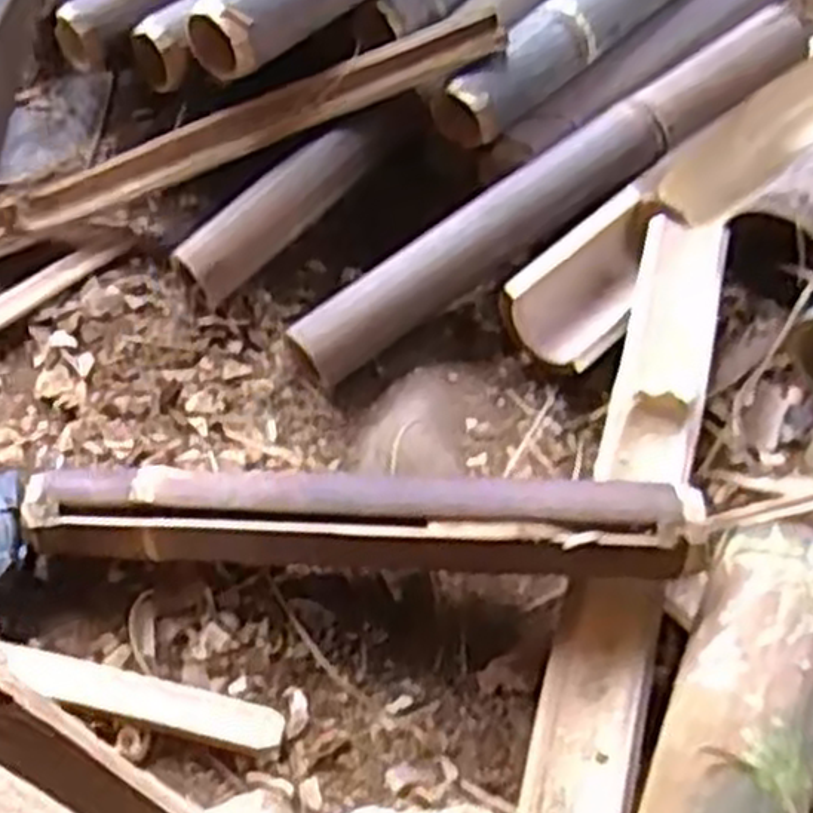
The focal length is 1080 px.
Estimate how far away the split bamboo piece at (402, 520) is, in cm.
62.9
